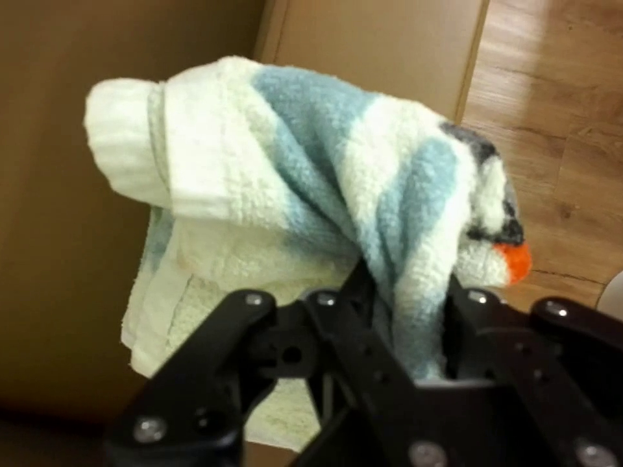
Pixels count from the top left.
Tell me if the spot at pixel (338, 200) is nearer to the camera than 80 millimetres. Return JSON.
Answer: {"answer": false}
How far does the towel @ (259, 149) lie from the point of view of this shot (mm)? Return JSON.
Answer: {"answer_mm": 155}
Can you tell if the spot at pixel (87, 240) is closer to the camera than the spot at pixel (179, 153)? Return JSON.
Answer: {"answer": false}
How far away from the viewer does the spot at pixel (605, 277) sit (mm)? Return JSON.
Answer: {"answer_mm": 972}
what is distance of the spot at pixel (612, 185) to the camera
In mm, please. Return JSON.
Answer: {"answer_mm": 972}
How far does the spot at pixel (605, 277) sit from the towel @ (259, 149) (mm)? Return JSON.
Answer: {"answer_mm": 1032}
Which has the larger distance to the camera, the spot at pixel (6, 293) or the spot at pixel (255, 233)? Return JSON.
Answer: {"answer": "spot at pixel (6, 293)"}
